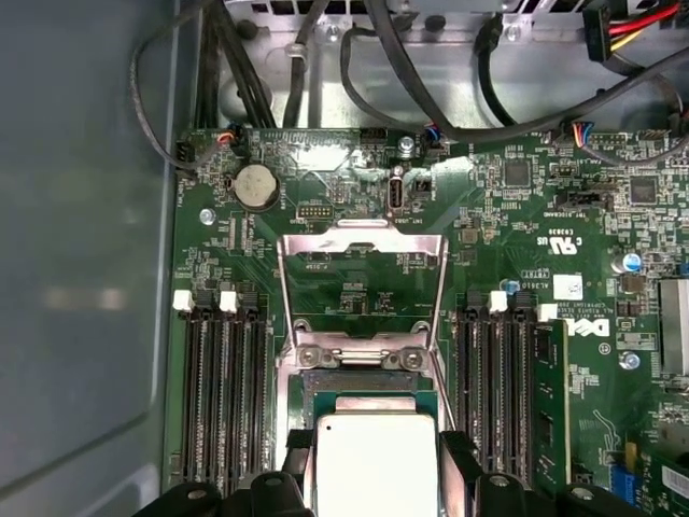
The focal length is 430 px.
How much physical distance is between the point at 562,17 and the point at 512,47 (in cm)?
2.7

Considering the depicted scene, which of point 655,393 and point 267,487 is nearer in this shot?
point 267,487

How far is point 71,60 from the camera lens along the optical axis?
13.5 centimetres

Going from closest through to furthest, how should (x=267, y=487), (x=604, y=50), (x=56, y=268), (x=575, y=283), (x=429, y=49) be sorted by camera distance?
(x=267, y=487), (x=56, y=268), (x=604, y=50), (x=575, y=283), (x=429, y=49)

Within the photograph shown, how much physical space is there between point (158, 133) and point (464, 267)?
153 millimetres

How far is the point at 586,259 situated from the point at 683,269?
42 mm

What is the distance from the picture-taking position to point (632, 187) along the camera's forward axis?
196 mm

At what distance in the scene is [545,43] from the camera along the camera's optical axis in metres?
0.219

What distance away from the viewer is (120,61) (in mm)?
162

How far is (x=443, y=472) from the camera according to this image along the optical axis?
144mm

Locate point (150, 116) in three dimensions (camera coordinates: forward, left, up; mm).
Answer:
(186, 84, 65)

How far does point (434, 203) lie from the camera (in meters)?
0.201

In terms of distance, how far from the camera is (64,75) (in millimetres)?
132

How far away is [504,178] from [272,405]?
0.495 feet

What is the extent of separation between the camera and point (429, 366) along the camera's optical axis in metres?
0.191

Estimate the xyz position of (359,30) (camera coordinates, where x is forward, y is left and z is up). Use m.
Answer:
(0.205, -0.008, 0.113)

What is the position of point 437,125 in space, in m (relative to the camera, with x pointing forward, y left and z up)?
(0.180, -0.040, 0.059)

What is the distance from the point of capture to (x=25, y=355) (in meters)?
0.118

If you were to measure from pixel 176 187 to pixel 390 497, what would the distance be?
16.4 centimetres

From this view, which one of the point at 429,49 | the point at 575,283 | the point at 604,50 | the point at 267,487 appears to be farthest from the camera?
the point at 429,49

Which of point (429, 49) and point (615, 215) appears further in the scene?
point (429, 49)

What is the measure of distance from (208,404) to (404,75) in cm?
16.1

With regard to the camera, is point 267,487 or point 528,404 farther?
point 528,404
